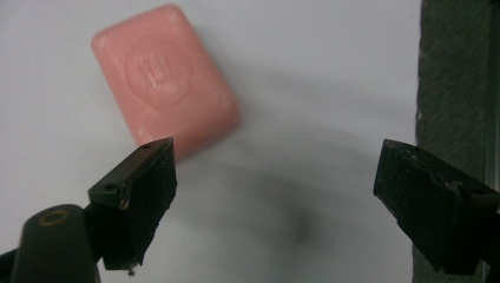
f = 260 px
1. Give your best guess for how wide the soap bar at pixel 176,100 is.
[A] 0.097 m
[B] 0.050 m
B
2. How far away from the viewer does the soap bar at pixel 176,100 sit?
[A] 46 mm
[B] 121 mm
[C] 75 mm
B
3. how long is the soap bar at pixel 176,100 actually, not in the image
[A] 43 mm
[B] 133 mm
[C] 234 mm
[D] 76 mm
D
